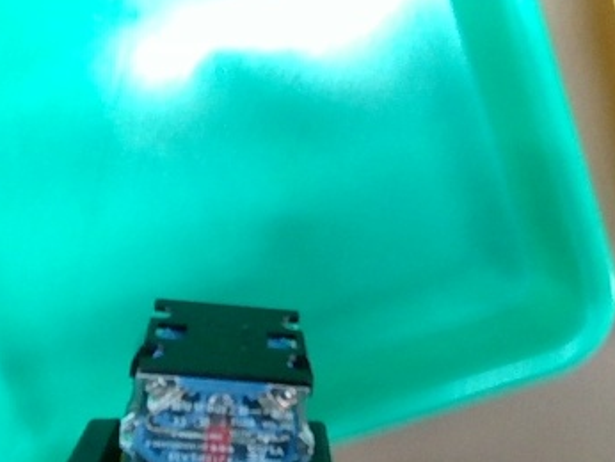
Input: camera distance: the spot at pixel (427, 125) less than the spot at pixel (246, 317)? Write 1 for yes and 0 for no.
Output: 0
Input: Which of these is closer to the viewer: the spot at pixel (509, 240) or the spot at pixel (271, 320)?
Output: spot at pixel (271, 320)
